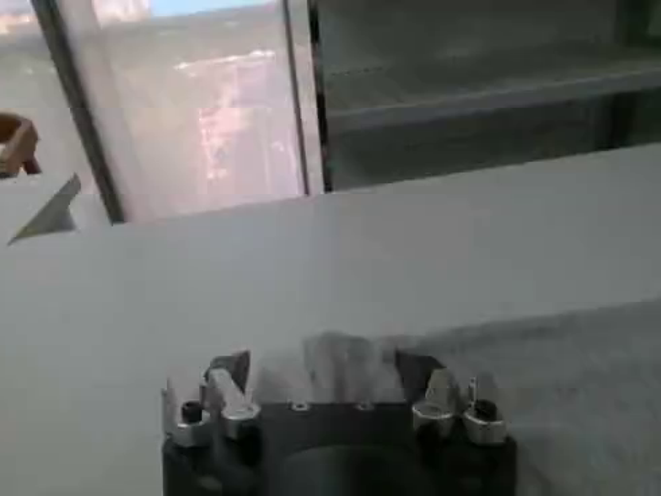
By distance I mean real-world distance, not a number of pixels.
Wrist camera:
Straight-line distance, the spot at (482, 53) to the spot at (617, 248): 115.7 centimetres.
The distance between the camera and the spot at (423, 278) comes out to 29.5 centimetres.
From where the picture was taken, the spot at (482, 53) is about 129.7 centimetres away.
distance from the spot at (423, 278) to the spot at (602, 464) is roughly 14.1 centimetres
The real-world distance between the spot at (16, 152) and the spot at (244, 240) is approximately 97.3 centimetres.
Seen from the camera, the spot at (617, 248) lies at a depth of 30.8 centimetres.
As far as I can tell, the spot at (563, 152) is 143.5 centimetres from the camera.
